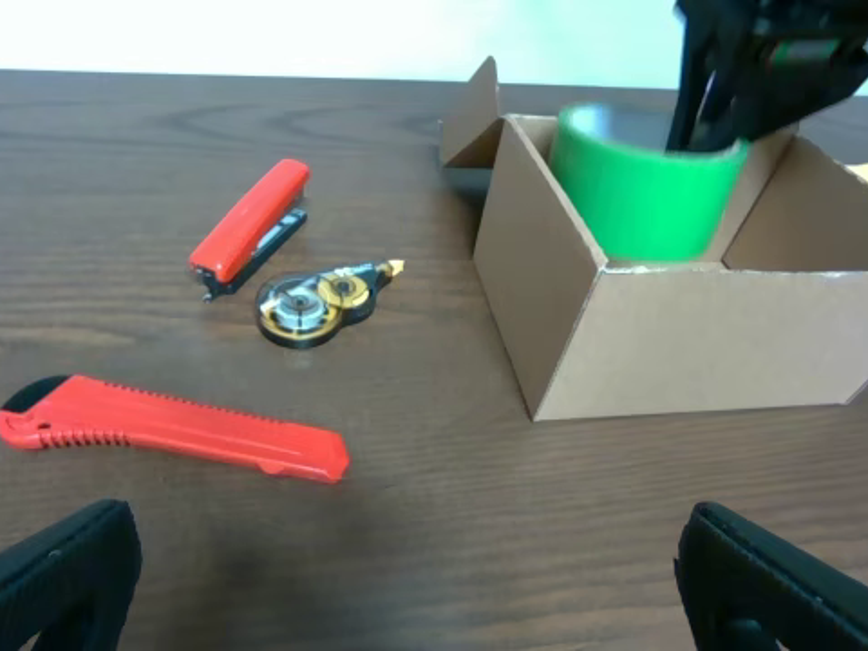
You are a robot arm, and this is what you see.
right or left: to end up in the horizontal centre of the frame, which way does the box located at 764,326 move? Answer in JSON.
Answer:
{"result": "left"}
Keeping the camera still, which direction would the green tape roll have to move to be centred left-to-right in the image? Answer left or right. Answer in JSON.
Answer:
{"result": "left"}
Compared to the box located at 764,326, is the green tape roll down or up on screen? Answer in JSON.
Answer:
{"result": "up"}
